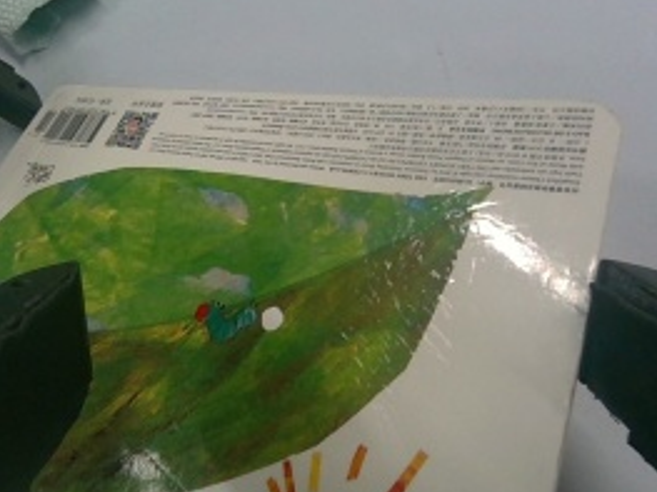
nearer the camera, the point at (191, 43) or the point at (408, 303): point at (408, 303)
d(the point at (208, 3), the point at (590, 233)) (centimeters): 18.3
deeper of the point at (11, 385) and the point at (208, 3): point at (208, 3)
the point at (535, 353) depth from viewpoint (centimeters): 9.2
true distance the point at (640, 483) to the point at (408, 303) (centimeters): 6.4
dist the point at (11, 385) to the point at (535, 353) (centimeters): 7.9
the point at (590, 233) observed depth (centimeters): 9.9
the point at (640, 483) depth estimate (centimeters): 11.5
